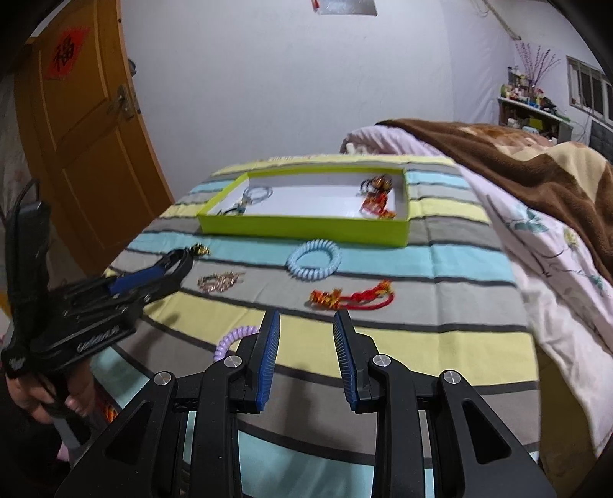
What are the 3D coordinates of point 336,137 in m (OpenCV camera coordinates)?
(0.200, -0.757, 1.338)

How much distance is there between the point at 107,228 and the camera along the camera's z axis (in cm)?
102.4

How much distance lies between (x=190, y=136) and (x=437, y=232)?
1409mm

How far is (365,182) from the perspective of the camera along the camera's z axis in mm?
322

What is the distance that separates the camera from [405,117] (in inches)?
51.33

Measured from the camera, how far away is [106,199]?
915 mm

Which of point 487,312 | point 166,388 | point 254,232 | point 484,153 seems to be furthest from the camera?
point 484,153

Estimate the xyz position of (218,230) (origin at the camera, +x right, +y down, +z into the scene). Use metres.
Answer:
(-0.120, -0.038, 0.310)

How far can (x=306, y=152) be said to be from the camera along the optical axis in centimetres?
136.7

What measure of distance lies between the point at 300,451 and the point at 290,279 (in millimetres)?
156

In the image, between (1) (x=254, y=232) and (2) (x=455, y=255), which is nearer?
(2) (x=455, y=255)

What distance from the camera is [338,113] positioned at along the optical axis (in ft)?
4.063

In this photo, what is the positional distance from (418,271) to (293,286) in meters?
0.120

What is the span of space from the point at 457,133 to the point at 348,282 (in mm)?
687

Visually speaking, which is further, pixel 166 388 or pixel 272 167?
pixel 272 167

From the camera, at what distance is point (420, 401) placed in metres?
0.064

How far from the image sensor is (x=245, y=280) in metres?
0.241
